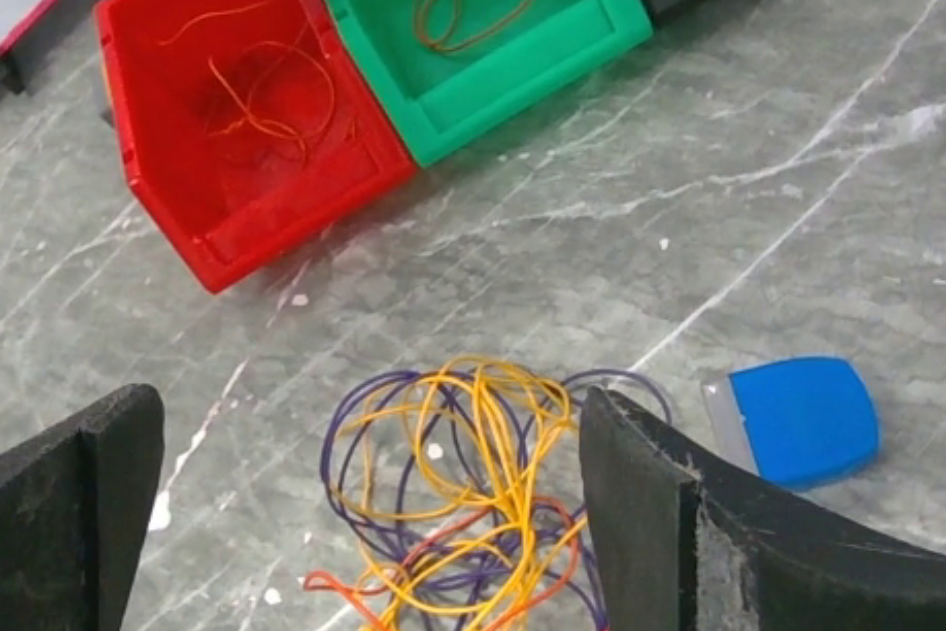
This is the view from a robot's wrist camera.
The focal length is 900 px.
[request] If the robot kept only the left half of the image, would the small blue block at pixel (802, 396) still be visible?
[reply] No.
[request] Swinging the camera right or left would put the small blue block at pixel (802, 396) closer to the centre of view. Which is it?
[reply] Right.
